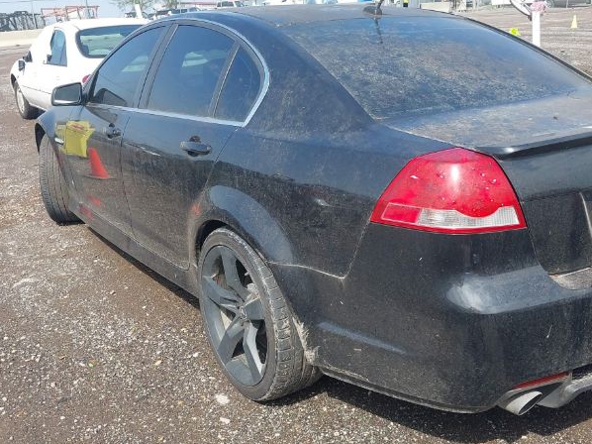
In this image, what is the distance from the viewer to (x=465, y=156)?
2117 millimetres

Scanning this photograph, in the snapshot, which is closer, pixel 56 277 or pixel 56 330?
pixel 56 330

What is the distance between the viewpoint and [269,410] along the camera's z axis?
296 cm

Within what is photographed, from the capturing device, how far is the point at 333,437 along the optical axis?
9.01 ft

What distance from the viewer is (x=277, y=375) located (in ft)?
8.95

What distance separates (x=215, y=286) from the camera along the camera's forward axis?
10.3 ft

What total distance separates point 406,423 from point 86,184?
2.79 meters

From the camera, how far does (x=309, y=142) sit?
2.57 meters

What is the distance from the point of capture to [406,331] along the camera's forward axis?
221cm

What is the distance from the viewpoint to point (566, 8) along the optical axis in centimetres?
3957

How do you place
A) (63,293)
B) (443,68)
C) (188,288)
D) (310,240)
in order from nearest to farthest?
(310,240) < (443,68) < (188,288) < (63,293)

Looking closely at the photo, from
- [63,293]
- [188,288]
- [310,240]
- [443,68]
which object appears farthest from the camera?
[63,293]

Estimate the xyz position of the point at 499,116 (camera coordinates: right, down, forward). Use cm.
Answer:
(78, -40, 252)

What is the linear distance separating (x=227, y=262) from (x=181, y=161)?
58 centimetres

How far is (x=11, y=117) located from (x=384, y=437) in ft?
37.8

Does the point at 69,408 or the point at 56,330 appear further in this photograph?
the point at 56,330

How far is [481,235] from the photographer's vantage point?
2.07 m

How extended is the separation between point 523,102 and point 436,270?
1052mm

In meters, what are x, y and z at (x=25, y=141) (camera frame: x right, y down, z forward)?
(-3.96, -1.18, 9.97)

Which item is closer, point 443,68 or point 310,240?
point 310,240

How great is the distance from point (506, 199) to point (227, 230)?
131 centimetres

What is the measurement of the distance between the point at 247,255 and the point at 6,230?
3852 millimetres

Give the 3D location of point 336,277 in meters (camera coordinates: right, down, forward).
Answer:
(0.14, 0.20, 2.38)
